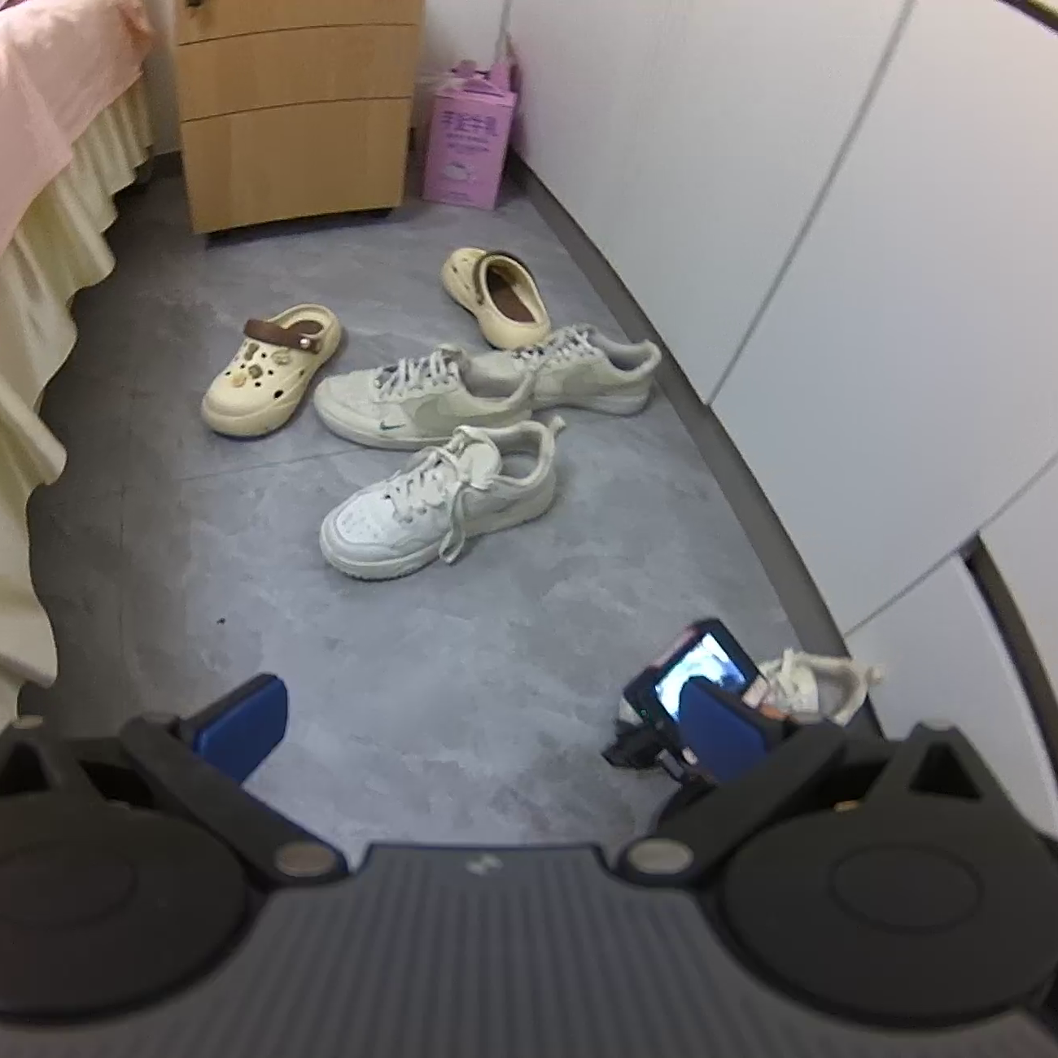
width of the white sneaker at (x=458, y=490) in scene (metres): 0.106
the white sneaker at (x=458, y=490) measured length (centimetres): 27.6
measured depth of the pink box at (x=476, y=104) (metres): 0.941
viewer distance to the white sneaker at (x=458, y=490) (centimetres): 61.5
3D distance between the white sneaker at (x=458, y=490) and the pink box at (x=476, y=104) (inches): 33.6
